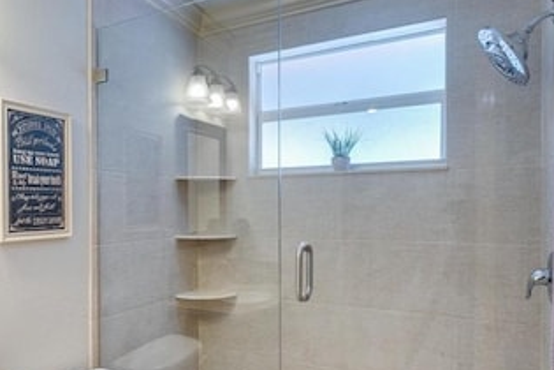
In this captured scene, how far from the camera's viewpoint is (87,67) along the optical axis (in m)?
1.75

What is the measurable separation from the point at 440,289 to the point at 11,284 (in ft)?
5.80

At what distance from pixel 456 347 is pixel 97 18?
209cm

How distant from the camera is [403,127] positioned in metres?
2.22

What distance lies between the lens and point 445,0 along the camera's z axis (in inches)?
84.8

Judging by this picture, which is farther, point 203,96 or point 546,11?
point 203,96

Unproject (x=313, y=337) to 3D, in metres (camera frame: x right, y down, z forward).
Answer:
(0.15, 0.75, 2.25)

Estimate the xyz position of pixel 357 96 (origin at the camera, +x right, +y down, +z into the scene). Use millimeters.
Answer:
(340, -415, 2295)

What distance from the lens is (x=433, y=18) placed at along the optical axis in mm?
2170

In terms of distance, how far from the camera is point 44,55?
5.02 ft

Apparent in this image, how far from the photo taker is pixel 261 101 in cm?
232

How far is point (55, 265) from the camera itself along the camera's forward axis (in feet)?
5.08

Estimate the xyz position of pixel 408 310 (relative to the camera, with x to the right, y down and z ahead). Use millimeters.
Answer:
(547, 570, 2172)

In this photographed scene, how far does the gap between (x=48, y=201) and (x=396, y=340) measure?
5.42ft

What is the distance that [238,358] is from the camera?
2.26m

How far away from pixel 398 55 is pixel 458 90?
305mm

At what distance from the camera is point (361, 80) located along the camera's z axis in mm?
2305

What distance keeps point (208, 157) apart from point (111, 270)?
31.2 inches

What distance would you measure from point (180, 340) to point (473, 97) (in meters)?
1.72
